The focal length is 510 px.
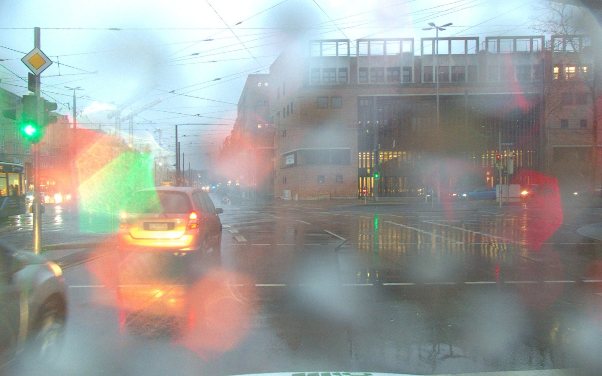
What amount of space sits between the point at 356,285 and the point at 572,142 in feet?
220

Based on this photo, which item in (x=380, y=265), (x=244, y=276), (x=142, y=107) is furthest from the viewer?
(x=142, y=107)

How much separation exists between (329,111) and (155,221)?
58551 mm

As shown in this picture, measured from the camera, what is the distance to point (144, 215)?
9272mm

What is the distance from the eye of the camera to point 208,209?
9.49m

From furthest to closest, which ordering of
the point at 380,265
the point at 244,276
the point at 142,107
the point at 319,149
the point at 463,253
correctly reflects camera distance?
the point at 319,149 → the point at 463,253 → the point at 142,107 → the point at 380,265 → the point at 244,276

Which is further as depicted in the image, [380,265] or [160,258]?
[380,265]

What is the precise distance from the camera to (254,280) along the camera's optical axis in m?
8.16

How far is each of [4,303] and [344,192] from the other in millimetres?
63499

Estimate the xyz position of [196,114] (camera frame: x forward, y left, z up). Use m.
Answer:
(9.42, 2.03, 1.24)

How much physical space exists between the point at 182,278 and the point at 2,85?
5188mm

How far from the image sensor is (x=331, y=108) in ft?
219

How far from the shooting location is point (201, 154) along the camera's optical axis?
30.8 feet

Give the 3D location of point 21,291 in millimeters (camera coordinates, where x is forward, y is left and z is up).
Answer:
(3654, 2050, -737)

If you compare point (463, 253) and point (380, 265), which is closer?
point (380, 265)

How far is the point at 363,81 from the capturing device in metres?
66.7

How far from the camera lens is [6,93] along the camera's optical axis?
32.9ft

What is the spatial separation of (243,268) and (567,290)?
5.45 meters

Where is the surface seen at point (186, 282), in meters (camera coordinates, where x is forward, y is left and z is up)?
(9.22, 2.18, -1.69)

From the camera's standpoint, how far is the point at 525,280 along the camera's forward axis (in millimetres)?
8462

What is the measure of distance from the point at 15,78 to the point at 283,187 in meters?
67.1

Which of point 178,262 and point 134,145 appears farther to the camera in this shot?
point 134,145

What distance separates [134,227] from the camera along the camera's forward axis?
9.33m
